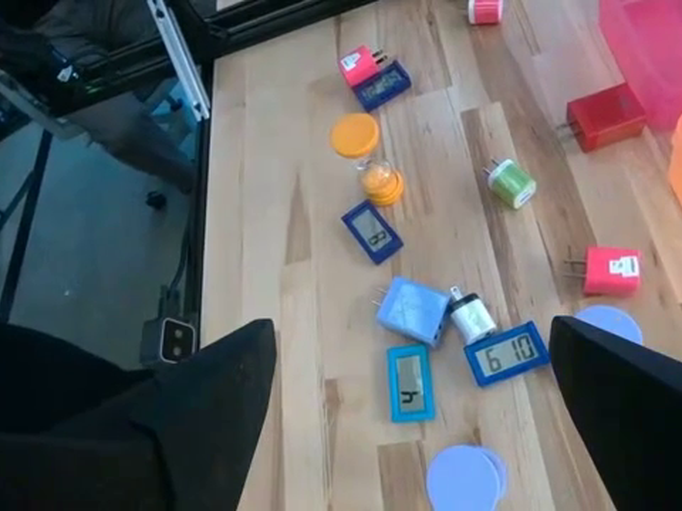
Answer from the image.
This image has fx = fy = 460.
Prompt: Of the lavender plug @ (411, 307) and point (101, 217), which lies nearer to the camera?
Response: The lavender plug @ (411, 307).

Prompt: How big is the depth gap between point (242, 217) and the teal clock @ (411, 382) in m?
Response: 0.154 meters.

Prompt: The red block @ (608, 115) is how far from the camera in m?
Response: 0.401 meters.

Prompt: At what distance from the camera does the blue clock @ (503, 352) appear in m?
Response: 0.370 meters.

